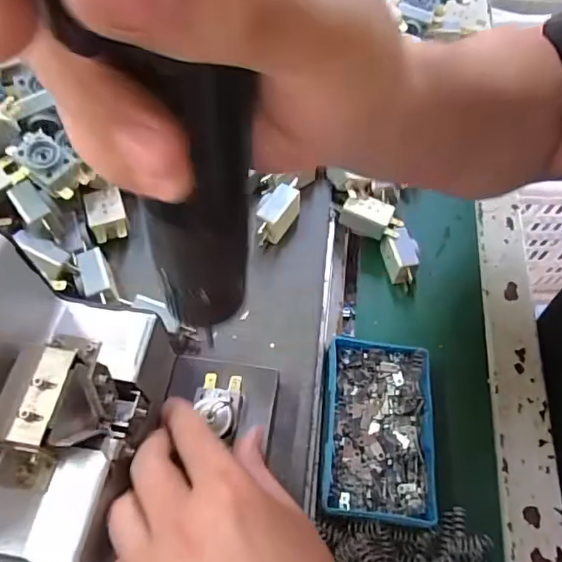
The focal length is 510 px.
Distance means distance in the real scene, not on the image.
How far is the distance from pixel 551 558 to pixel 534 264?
23.62 inches

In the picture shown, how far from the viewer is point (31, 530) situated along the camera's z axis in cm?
22.5

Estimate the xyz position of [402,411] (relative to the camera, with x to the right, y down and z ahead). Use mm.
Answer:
(84, 90, 349)

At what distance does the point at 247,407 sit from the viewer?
309 mm

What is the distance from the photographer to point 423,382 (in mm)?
355

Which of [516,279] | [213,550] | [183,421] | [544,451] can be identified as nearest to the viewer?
[213,550]

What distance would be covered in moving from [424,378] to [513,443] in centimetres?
7.3

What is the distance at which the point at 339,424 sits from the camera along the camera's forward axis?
0.348 metres

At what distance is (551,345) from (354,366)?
0.512 ft

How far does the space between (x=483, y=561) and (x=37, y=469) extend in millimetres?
261

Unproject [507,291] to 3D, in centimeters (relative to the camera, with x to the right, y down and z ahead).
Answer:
(18.2, 0.8, 40.8)

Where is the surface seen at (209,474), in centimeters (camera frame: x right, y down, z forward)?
(-3.1, 8.5, 22.5)

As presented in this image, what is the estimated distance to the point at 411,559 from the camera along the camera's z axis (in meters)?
0.305

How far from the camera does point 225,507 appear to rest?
0.214 metres

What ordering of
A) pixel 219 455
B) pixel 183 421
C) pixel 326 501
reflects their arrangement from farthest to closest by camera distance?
pixel 326 501
pixel 183 421
pixel 219 455

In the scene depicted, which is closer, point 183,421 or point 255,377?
point 183,421

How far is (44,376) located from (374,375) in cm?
21.8

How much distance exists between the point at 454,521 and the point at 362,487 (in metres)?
0.061

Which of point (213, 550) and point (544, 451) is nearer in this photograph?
point (213, 550)

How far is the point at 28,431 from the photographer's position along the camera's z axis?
221 mm

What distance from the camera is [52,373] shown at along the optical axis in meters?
0.233

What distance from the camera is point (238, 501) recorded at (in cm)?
21.6
